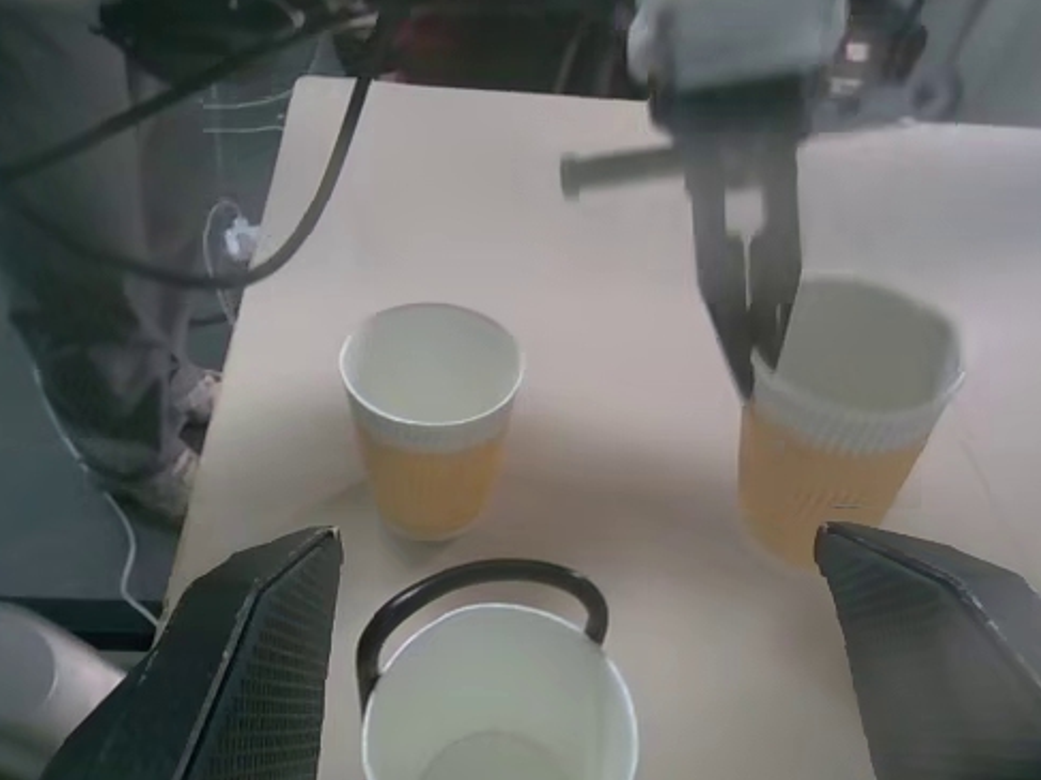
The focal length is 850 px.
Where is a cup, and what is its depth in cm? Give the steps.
Location: (432, 372)
Opposite edges: (417, 304), (470, 522)
Span in pixels = sqrt((470 - 417)^2 + (522 - 304)^2) = 224 px
Actual span ≈ 9.4 cm
Depth = focal length * actual span / span in pixels = 850 * 9.4 / 224 = 35.7 cm
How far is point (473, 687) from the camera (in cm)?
28.3
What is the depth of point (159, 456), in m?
1.237
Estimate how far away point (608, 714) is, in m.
0.247
